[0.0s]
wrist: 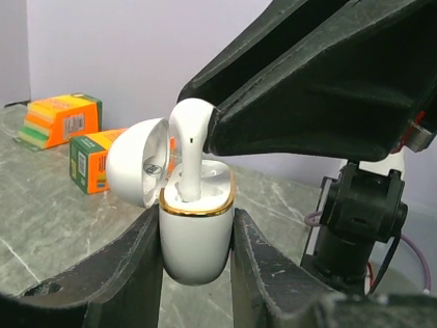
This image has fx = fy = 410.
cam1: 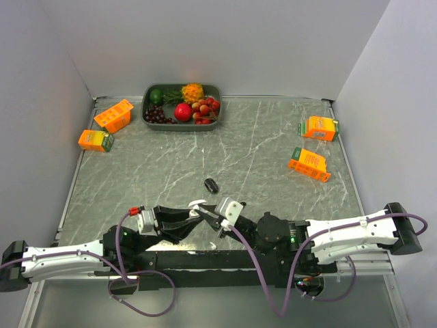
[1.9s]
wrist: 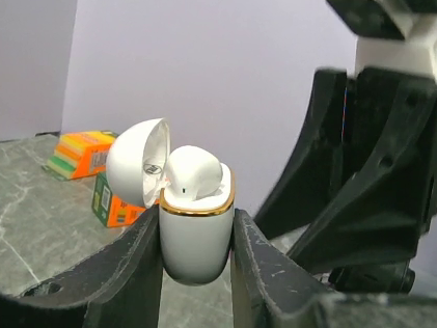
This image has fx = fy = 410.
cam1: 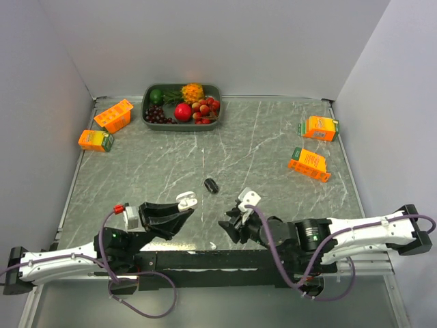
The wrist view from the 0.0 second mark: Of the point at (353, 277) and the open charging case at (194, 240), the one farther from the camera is the point at (353, 277).
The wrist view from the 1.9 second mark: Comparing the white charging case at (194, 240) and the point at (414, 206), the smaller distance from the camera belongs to the white charging case at (194, 240).
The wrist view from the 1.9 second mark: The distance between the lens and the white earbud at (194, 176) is 117 millimeters.
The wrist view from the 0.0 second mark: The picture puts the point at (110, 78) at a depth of 880 millimeters.
